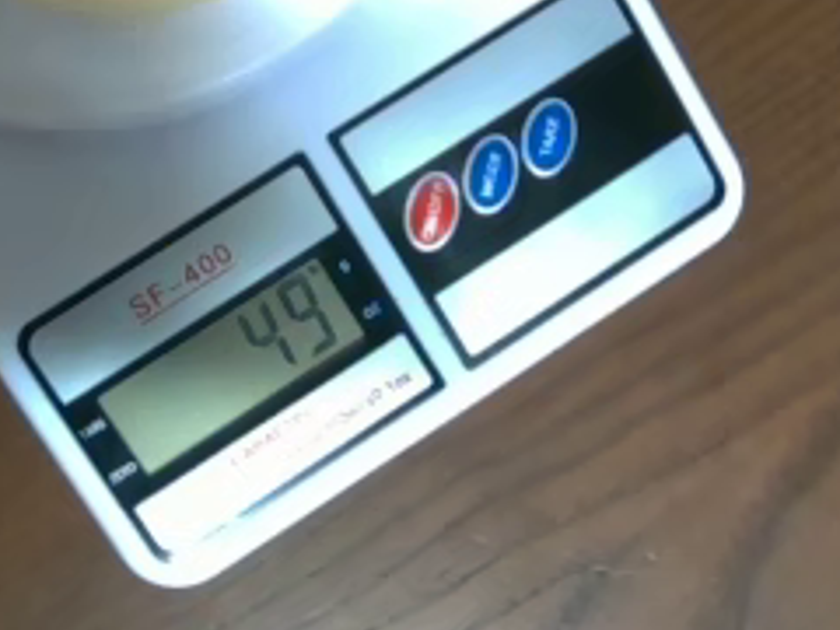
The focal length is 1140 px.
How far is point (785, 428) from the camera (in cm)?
25.4
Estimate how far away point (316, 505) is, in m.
0.24
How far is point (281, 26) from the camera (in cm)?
21.3
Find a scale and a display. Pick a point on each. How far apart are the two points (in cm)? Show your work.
Scale: at (281, 208), depth ≈ 22.5 cm
Display: at (232, 365), depth ≈ 22.5 cm
Offset in the image plane ≈ 3.2 cm
Depth offset = 22.5 − 22.5 = 0.0 cm
Straight-line distance = √(offset in the image plane² + depth offset²) = √(3.2² + 0.0²) = 3.2 cm
